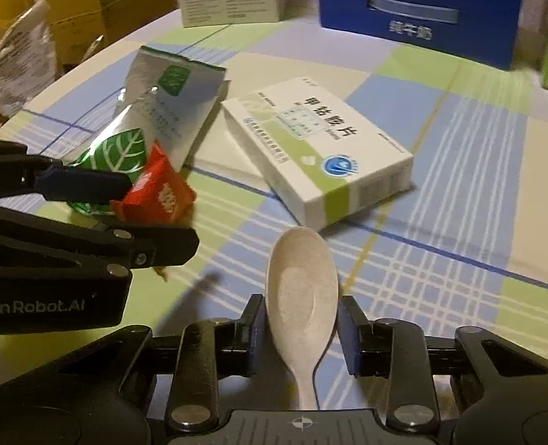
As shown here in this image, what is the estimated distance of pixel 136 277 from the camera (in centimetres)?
19.4

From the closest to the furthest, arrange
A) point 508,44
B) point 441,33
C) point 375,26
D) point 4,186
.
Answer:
point 4,186, point 508,44, point 441,33, point 375,26

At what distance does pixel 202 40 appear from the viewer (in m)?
0.412

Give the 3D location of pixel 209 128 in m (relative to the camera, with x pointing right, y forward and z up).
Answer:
(-0.049, 0.281, 0.071)

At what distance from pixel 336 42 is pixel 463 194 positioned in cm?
24.6

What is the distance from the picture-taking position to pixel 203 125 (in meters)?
0.284

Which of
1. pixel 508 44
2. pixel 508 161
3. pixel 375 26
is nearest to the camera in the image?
pixel 508 161

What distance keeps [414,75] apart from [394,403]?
0.322m

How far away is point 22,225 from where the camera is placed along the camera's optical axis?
96 mm

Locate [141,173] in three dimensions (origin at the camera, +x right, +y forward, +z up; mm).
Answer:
(-72, 197, 26)

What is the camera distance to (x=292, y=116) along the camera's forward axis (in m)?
0.235

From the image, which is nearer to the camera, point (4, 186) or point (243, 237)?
point (4, 186)

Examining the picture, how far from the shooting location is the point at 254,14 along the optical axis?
1.402 feet

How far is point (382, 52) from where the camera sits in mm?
350

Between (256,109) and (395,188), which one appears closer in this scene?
(395,188)

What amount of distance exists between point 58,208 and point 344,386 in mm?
219

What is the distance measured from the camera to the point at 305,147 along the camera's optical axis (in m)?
0.212

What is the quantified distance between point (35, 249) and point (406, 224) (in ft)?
0.580

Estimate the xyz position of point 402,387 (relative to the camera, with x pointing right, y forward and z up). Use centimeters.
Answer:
(2.4, 6.5, -3.1)

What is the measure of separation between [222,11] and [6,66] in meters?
0.827

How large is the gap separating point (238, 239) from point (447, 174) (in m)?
0.135

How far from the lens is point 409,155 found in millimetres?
199

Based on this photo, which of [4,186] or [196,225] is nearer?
[4,186]
